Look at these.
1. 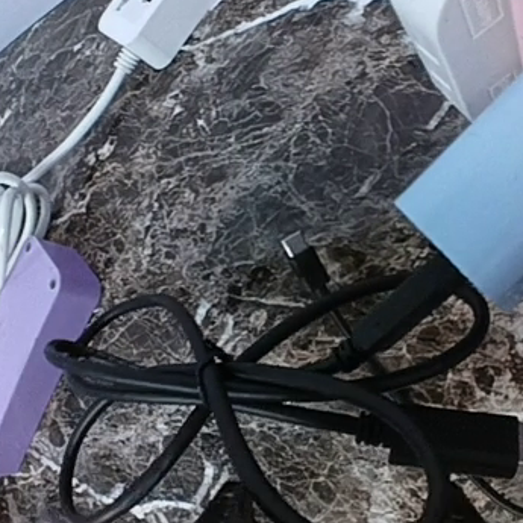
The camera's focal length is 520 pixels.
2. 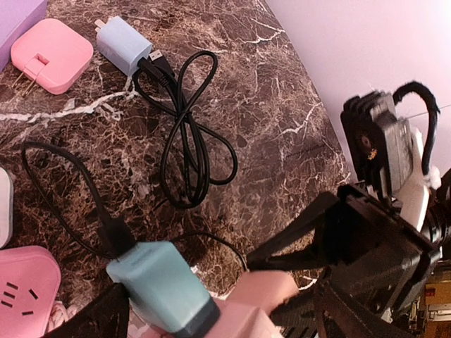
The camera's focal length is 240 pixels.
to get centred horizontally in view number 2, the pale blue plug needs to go right.
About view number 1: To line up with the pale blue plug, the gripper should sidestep right.
